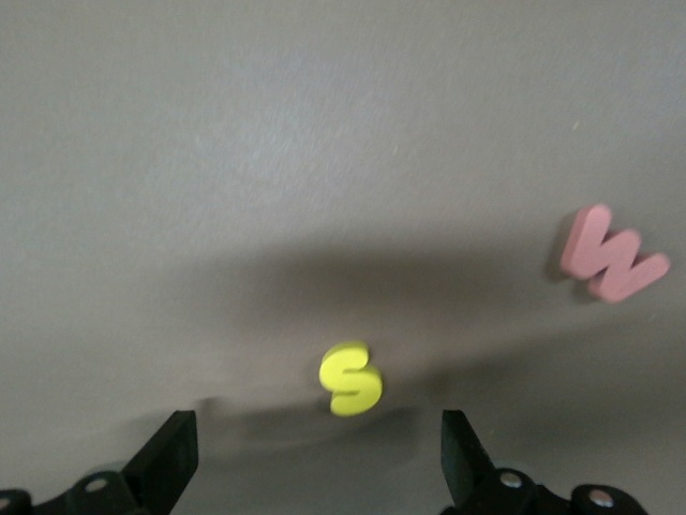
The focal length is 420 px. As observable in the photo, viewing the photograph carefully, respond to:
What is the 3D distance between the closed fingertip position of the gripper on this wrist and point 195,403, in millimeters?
48

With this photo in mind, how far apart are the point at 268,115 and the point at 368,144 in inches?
1.42

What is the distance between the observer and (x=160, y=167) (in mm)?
146

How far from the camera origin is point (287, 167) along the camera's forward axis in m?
0.146

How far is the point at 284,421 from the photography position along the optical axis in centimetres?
15.8

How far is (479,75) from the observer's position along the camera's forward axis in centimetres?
14.3

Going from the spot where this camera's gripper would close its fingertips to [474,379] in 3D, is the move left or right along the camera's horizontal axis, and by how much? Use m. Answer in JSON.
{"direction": "right", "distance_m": 0.059}

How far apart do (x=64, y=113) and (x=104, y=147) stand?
0.69 inches

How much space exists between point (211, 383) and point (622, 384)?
0.156 metres

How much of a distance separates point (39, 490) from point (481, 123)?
21.6cm

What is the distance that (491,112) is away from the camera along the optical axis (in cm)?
14.4

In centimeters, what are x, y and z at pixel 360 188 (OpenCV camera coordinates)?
(0.5, -2.6, 14.7)

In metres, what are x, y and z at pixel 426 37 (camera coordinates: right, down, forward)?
(0.027, -0.077, 0.141)

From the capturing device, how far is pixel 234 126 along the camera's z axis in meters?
0.144

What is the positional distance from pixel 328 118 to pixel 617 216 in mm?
110

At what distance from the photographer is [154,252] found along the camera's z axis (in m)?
0.150

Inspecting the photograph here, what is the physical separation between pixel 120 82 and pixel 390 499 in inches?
7.22

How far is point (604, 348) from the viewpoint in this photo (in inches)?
6.11

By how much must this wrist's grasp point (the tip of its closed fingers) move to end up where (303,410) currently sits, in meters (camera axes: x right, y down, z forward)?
(-0.006, -0.006, -0.007)

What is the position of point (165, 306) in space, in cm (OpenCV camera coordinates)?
(-6.6, 1.6, 15.2)

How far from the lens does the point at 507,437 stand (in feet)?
0.523

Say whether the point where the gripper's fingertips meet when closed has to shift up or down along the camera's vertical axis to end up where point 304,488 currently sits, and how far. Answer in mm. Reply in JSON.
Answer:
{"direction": "down", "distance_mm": 26}
